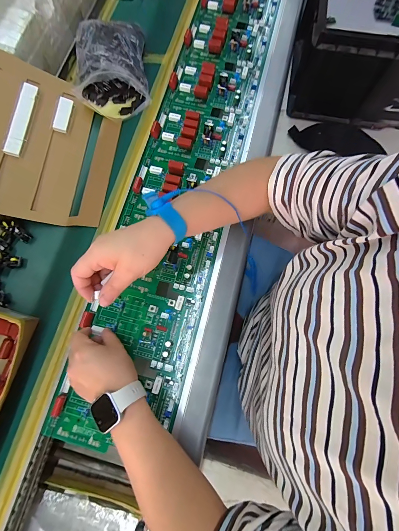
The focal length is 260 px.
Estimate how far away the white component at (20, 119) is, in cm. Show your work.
Opposite edges: (32, 84), (10, 155)
True span ~ 13.1 cm
Span in pixels = sqrt((32 - 10)**2 + (155 - 84)**2) = 74 px
Distance from the camera = focal length * true span / span in pixels = 260 * 13.1 / 74 = 46.0 cm
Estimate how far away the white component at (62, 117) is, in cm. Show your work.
Opposite edges: (67, 97), (58, 132)
True span ~ 6.6 cm
Span in pixels = sqrt((67 - 58)**2 + (132 - 97)**2) = 36 px
Distance from the camera = focal length * true span / span in pixels = 260 * 6.6 / 36 = 47.7 cm
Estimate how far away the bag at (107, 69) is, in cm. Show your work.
Opposite edges: (112, 21), (112, 119)
True span ~ 18.5 cm
Span in pixels = 119 - 21 = 98 px
Distance from the camera = focal length * true span / span in pixels = 260 * 18.5 / 98 = 49.1 cm
